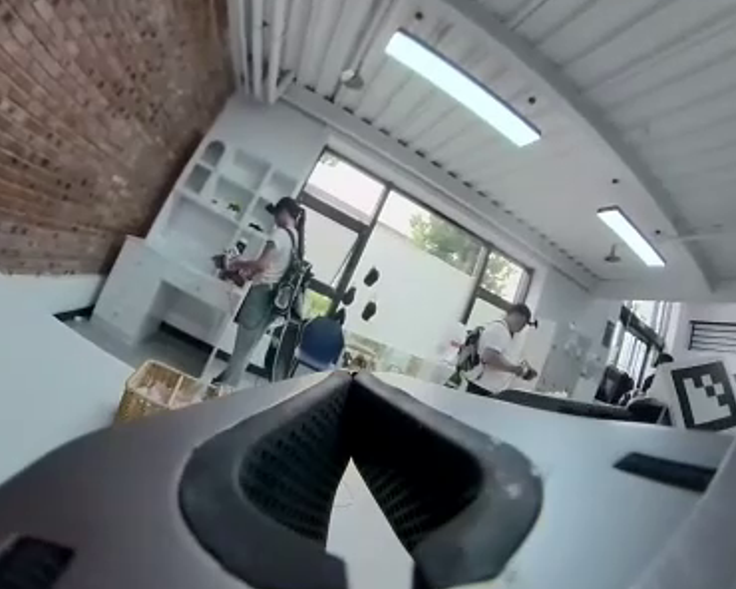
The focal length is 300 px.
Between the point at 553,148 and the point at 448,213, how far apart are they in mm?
1645

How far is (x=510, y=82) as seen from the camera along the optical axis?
5.612ft

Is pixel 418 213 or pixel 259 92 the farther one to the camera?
pixel 418 213

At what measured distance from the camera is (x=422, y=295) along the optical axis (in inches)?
149.80

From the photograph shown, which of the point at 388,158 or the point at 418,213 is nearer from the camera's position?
the point at 388,158

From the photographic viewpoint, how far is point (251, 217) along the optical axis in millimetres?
2508

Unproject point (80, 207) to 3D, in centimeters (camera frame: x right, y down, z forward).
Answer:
(-171.1, -42.2, 130.0)

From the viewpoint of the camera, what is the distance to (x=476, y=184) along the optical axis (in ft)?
10.970

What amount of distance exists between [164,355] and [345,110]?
9.731 feet

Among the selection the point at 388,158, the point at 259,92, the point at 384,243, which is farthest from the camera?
the point at 384,243

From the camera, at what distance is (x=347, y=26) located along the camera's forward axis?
1706 millimetres

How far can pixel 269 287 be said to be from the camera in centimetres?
203.5

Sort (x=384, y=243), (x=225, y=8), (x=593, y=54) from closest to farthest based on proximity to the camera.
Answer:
1. (x=593, y=54)
2. (x=225, y=8)
3. (x=384, y=243)

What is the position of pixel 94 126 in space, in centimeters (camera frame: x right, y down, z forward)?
(-143.1, -79.5, 104.2)

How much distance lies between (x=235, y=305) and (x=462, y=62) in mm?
2506

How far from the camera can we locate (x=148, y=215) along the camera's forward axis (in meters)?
2.231

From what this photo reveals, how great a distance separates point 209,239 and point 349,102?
1989 millimetres

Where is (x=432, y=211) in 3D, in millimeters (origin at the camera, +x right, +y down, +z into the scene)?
(847, -1044, 3738)

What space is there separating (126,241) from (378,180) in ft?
9.035

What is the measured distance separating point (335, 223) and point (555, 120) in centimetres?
244.6

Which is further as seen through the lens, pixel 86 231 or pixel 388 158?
pixel 388 158

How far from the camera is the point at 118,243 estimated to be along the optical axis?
1.960 meters

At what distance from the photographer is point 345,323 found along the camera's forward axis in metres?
3.507
